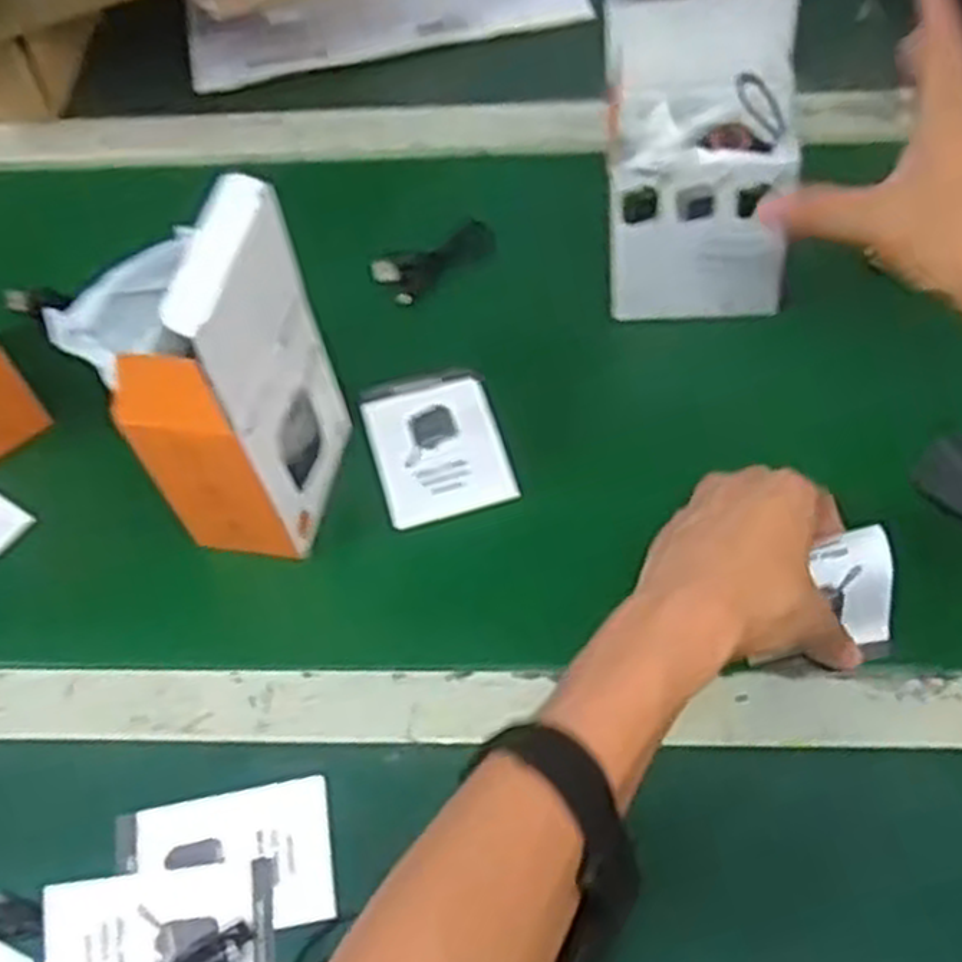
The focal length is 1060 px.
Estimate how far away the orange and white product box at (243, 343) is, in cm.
53.6
